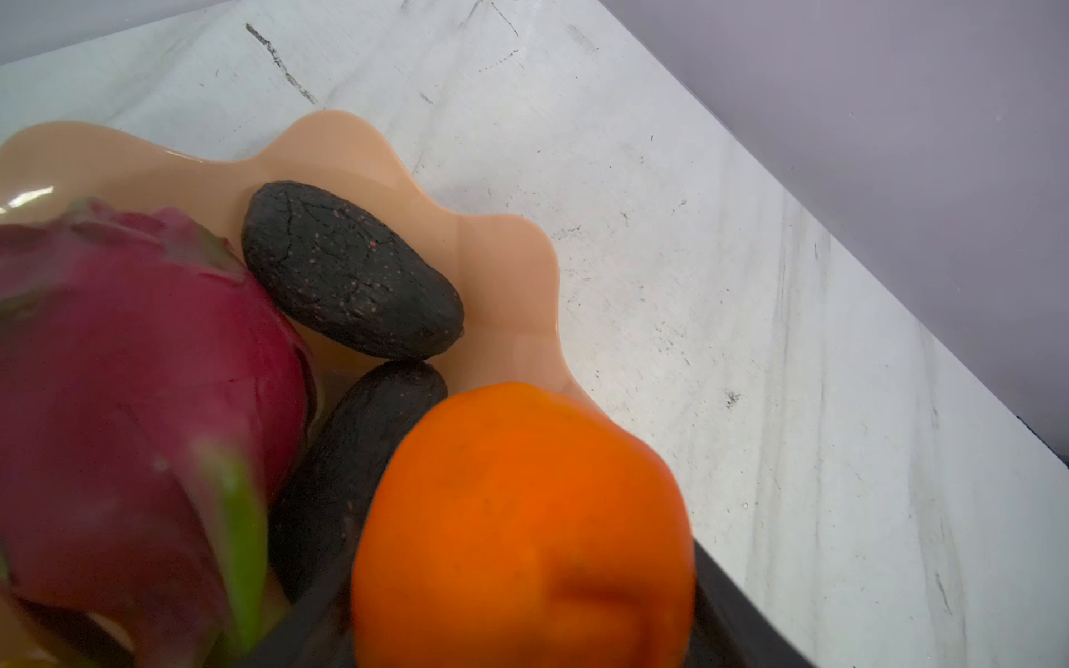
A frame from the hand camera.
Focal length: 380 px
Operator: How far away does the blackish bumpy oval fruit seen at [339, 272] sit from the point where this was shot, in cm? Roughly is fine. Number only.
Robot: 14
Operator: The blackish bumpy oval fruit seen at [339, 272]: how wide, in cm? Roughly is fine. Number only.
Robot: 5
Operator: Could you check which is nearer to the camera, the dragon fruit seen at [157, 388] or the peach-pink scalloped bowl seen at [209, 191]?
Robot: dragon fruit
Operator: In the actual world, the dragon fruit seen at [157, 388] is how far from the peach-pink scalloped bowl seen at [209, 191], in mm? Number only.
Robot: 92
